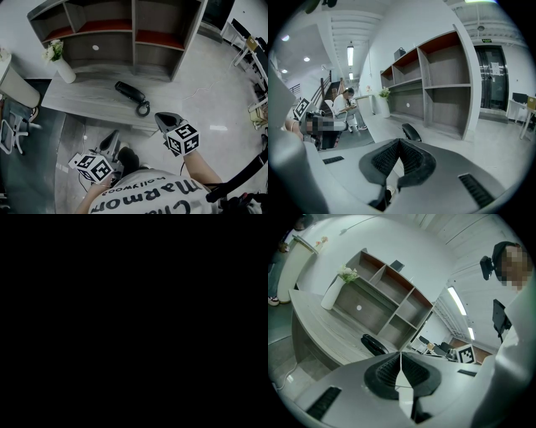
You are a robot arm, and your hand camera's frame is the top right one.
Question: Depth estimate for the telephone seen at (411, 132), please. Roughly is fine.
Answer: The estimated depth of the telephone seen at (411, 132) from the camera is 0.30 metres.

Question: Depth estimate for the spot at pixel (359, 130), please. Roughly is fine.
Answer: The estimated depth of the spot at pixel (359, 130) from the camera is 1.28 metres.

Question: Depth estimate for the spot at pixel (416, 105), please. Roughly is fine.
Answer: The estimated depth of the spot at pixel (416, 105) from the camera is 0.61 metres.

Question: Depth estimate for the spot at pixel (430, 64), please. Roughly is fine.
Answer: The estimated depth of the spot at pixel (430, 64) from the camera is 0.38 metres.

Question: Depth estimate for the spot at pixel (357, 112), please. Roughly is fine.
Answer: The estimated depth of the spot at pixel (357, 112) from the camera is 1.28 metres.

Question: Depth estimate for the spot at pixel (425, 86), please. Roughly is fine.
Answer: The estimated depth of the spot at pixel (425, 86) from the camera is 0.36 metres.

